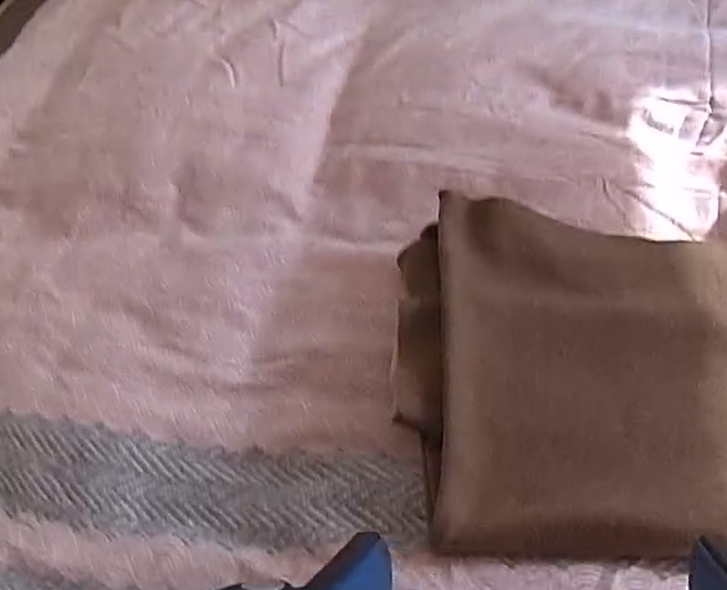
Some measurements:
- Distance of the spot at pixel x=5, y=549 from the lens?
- About 0.450 metres
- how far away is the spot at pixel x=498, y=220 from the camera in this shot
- About 0.507 metres
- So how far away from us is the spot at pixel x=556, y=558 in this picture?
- About 0.385 metres
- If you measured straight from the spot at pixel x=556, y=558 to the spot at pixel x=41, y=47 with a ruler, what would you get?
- About 0.749 metres
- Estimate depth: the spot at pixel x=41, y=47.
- About 0.815 metres
